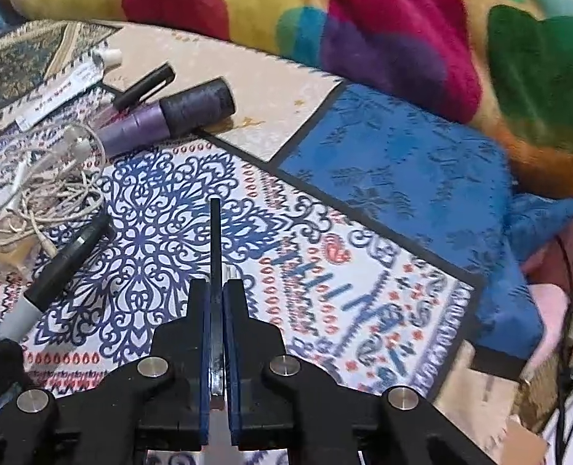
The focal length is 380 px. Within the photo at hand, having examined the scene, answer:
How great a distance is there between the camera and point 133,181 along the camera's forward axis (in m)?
0.205

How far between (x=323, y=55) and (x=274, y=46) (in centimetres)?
4.9

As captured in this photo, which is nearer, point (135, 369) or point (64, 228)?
point (135, 369)

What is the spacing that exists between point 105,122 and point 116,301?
0.395 ft

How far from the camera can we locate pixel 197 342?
0.090m

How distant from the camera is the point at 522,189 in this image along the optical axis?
27.6cm

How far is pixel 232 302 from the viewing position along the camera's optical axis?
0.107 meters

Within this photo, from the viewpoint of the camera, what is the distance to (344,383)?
0.153 m

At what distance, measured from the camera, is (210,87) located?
213 millimetres

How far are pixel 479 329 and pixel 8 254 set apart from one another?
0.828ft

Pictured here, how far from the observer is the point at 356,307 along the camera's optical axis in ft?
0.566

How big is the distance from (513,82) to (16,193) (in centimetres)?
39.2

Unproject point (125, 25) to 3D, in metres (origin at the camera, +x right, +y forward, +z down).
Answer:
(-0.152, 0.312, -0.206)

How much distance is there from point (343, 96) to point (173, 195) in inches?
5.38

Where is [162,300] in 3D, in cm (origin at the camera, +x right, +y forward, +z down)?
(-5.6, 16.8, 3.2)

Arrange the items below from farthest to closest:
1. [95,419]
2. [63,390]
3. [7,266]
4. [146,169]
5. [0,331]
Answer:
1. [146,169]
2. [7,266]
3. [63,390]
4. [0,331]
5. [95,419]

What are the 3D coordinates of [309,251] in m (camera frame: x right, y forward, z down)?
(0.011, 0.187, 0.010)

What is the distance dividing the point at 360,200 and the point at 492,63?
20.2cm

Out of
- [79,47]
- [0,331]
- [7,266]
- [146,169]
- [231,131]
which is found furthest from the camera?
[79,47]

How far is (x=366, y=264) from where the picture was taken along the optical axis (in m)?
0.185

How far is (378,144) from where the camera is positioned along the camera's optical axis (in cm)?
23.0

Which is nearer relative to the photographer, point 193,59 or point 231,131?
point 231,131

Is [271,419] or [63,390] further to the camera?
[63,390]
